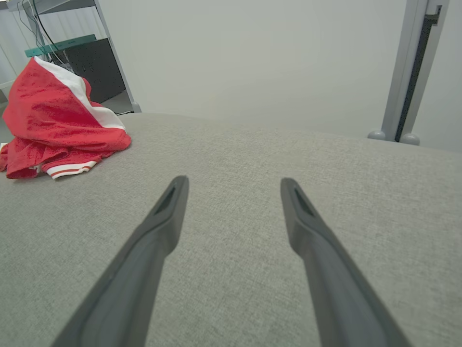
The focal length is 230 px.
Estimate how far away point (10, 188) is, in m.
0.329
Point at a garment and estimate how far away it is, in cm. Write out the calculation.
Location: (69, 133)
Edge pixels: (4, 110), (112, 153)
Size in the image = sqrt((112 - 4)**2 + (153 - 110)**2) = 116 px
Real size ~ 16.5 cm
Distance = focal length * real size / size in the image = 230 * 16.5 / 116 = 32.7 cm
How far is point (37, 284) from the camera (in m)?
0.190
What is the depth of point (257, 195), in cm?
23.4
